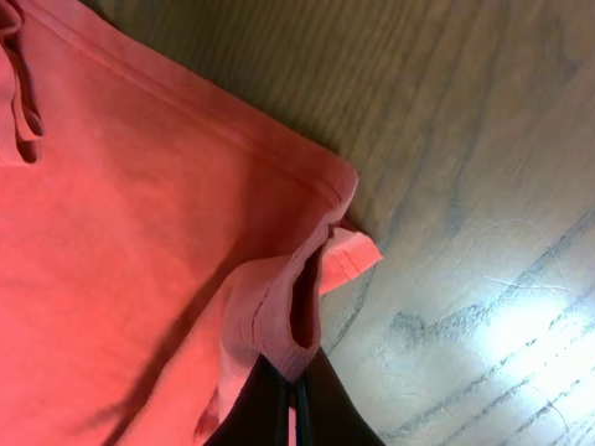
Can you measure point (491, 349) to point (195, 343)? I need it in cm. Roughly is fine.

15 cm.

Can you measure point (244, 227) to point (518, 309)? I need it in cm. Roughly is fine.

13 cm.

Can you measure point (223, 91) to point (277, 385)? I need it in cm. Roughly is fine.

15 cm.

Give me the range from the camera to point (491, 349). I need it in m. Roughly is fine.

0.19 m.

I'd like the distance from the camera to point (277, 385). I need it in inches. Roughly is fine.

3 in.

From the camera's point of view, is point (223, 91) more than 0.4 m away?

No.

